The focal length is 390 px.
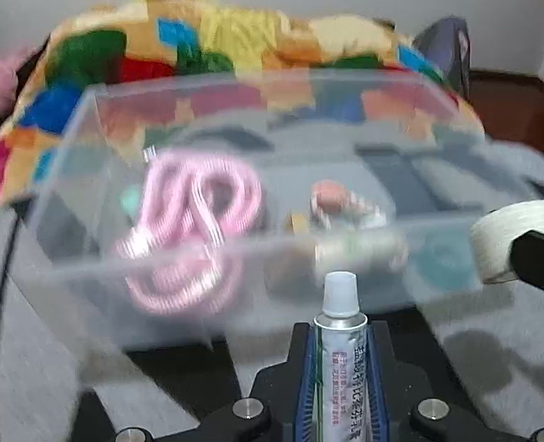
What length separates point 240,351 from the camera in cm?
19.2

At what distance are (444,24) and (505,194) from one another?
1.689m

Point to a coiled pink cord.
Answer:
(199, 207)

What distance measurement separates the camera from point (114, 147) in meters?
0.271

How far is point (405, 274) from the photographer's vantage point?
0.601 ft

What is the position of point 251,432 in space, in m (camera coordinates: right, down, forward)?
(-0.006, 0.044, 0.072)

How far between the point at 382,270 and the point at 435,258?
0.029m

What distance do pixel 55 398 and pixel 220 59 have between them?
72.2 cm

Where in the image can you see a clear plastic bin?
[242,271]

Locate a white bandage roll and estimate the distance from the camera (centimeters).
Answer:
(506,237), 12.1 centimeters

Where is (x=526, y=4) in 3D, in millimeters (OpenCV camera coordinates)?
(1353, -1266, 1575)

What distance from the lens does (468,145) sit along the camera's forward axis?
22.5 centimetres

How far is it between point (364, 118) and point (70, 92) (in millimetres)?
538

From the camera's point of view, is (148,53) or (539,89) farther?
(539,89)

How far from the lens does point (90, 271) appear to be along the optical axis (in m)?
0.139

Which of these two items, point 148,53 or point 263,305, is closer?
point 263,305

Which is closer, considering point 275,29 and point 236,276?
point 236,276

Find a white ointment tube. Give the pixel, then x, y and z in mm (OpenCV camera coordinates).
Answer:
(340, 384), at (19, 49, 107)

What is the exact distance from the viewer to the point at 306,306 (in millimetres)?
188

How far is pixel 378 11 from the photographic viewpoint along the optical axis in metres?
1.602

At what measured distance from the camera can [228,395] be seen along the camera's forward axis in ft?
0.571
